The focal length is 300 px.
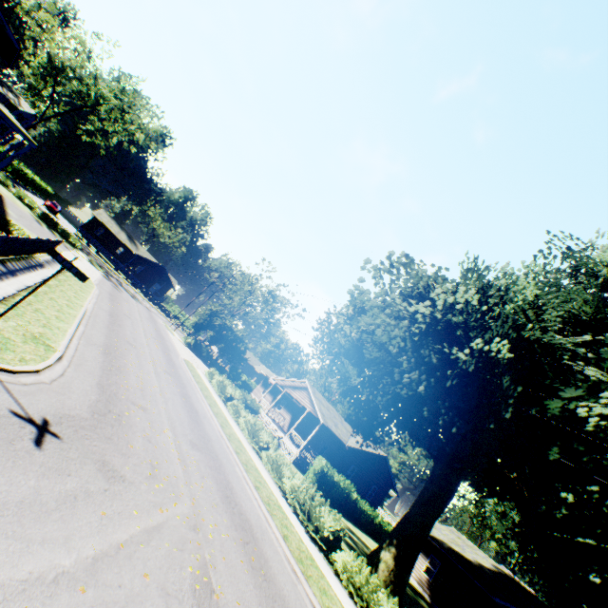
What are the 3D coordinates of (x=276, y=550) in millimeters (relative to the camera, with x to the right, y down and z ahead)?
(-869, 7913, 9758)

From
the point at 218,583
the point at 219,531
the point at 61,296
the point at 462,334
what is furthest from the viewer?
the point at 61,296

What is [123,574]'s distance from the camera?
4.64 m

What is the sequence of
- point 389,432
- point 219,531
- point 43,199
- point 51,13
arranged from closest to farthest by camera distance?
point 219,531
point 389,432
point 43,199
point 51,13

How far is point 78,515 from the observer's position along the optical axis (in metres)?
4.89

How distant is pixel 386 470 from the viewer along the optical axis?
3453 centimetres

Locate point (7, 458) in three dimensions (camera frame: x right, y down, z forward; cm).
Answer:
(-462, 240, 473)

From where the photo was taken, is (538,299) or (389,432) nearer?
(538,299)

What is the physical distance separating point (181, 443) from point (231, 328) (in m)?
34.5

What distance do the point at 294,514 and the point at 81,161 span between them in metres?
98.8

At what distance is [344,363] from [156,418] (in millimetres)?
12084

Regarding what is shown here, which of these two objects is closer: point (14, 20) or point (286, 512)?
point (286, 512)

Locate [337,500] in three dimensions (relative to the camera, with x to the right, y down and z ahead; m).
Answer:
(2.88, 16.73, 25.92)

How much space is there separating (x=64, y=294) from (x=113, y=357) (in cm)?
473

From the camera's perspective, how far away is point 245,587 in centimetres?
680

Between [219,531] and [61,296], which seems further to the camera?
[61,296]

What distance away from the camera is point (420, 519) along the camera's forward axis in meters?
15.9

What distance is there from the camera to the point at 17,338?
25.5 feet

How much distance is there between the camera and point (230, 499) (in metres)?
10.2

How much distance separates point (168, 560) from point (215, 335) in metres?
38.5

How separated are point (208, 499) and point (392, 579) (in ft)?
39.7

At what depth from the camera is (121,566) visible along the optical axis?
4.73m

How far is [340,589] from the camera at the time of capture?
430 inches
